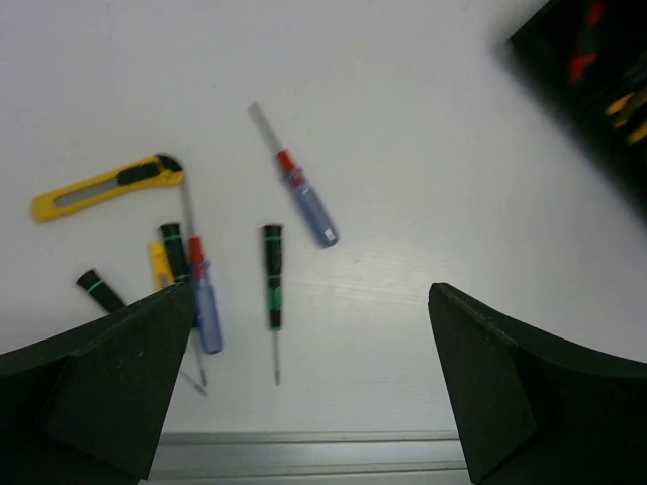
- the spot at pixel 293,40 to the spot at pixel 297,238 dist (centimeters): 20.7
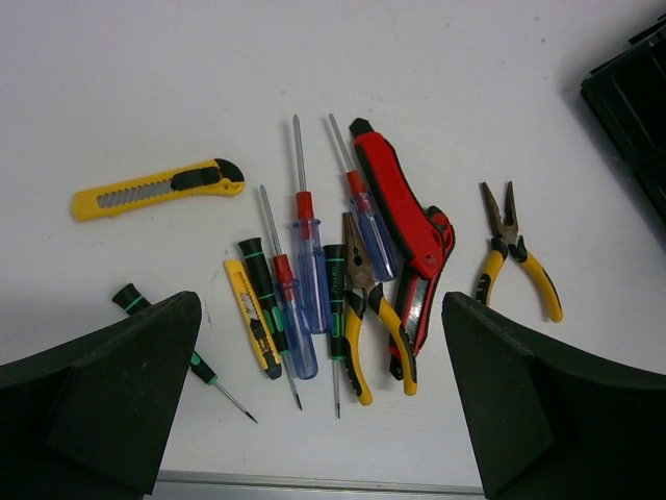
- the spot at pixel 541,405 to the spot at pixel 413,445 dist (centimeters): 31.4
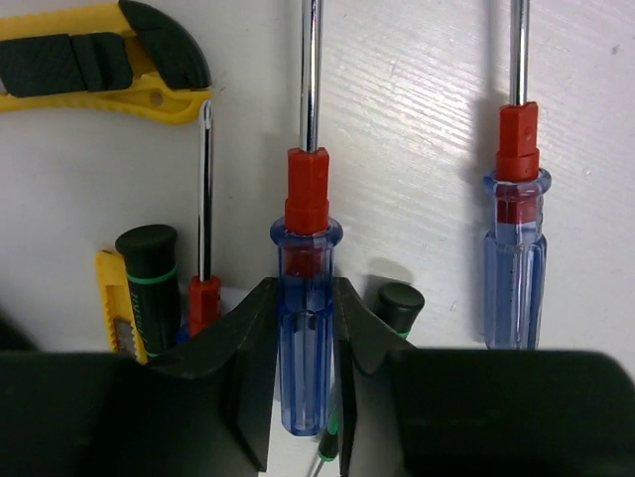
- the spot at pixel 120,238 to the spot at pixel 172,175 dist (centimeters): 2.6
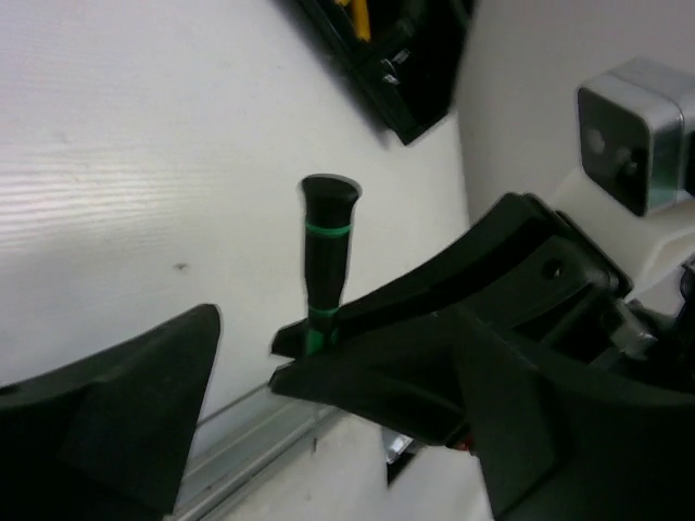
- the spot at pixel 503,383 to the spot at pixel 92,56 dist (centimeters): 29.4
